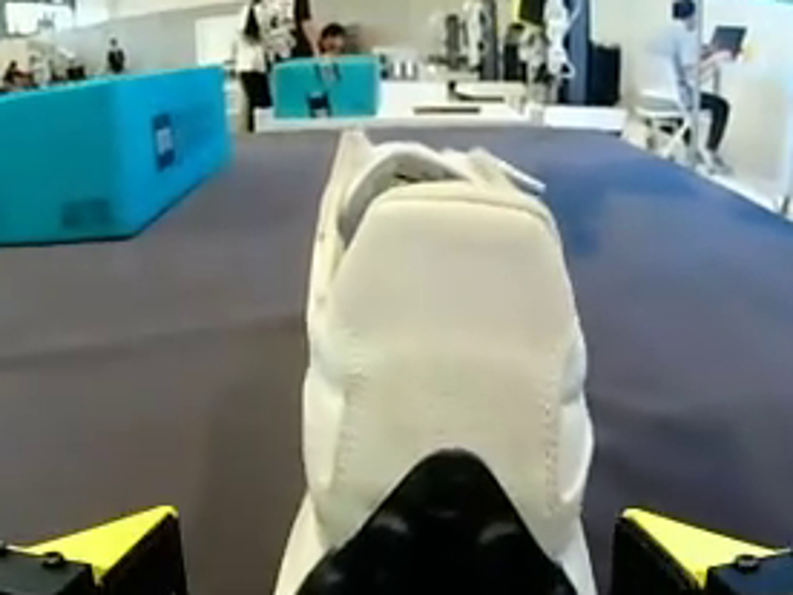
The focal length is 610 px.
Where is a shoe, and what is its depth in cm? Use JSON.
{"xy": [438, 570], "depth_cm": 11.7}
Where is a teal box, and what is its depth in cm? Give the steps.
Location: (340, 87)
Edge pixels: (274, 89), (377, 89)
Span in the image = 377 - 274 = 103 px
Physical span ≈ 28.6 cm
Distance from the camera = focal length · physical span / span in the image = 610 · 28.6 / 103 = 169.4 cm
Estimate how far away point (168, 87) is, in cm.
56.7
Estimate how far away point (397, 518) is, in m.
0.113
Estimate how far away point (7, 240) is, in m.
0.490
